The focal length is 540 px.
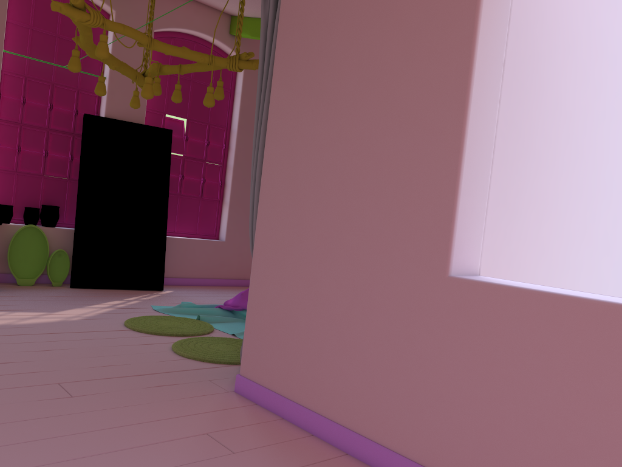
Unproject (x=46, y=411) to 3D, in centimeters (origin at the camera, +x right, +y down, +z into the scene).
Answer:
(-133, 86, 270)

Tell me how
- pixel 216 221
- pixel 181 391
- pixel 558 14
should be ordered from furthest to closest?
pixel 216 221, pixel 181 391, pixel 558 14

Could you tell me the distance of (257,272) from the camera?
3.27 metres

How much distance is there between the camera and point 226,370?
381 cm

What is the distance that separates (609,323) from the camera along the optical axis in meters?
1.78

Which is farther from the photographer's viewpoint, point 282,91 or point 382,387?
point 282,91

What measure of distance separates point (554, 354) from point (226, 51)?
7.56m

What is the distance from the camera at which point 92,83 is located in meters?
7.14

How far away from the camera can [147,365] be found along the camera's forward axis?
3.68m

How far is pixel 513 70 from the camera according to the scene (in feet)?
8.52

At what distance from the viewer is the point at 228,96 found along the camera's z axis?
8.51 meters

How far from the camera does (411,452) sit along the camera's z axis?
2337mm

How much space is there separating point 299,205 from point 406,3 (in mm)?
1159

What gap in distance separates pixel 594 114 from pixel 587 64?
302mm

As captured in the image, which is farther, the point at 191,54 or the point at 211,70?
the point at 211,70

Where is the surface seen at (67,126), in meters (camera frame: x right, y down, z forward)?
(-3.15, -1.47, 6.98)

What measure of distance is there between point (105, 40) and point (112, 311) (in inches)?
106

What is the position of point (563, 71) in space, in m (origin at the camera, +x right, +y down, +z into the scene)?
(1.38, -0.92, 2.94)

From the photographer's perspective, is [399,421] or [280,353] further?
[280,353]

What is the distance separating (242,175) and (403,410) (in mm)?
6592

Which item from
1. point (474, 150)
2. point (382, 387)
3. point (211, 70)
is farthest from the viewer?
point (211, 70)

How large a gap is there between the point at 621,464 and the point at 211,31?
7707 millimetres

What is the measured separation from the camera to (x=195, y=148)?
8.22 m
